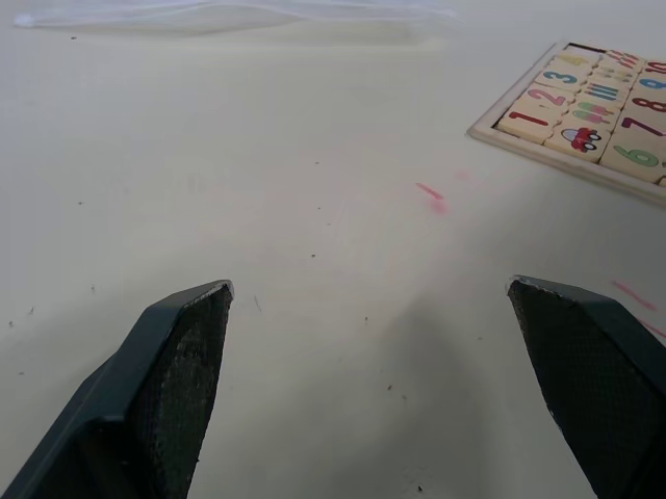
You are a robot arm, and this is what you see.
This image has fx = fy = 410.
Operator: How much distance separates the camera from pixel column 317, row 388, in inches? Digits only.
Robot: 4.6
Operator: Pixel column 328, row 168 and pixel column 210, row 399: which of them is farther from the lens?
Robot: pixel column 328, row 168
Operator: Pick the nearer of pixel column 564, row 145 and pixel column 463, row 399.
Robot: pixel column 463, row 399
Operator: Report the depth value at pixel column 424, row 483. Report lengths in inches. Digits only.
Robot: 4.0
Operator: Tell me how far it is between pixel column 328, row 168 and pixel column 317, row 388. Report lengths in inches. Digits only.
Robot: 4.3
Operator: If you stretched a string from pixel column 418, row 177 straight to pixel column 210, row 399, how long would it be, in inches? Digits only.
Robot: 5.6
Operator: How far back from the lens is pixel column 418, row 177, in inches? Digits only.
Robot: 7.6
